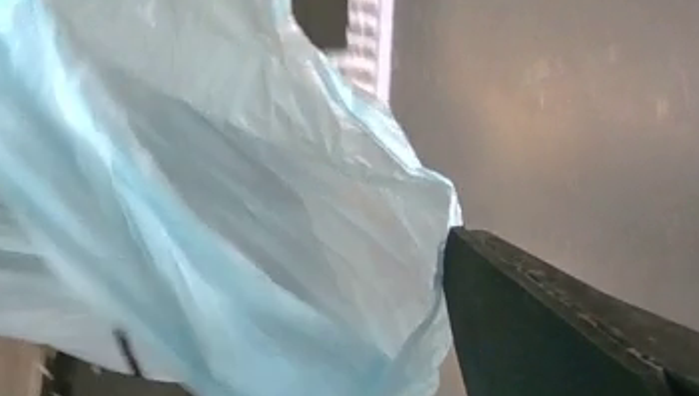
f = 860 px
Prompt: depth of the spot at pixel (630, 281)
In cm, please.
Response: 44.6

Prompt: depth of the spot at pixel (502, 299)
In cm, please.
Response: 12.6

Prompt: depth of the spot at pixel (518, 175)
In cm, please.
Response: 42.3

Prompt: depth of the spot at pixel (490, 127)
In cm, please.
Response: 42.0

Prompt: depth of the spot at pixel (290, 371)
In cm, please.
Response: 16.2

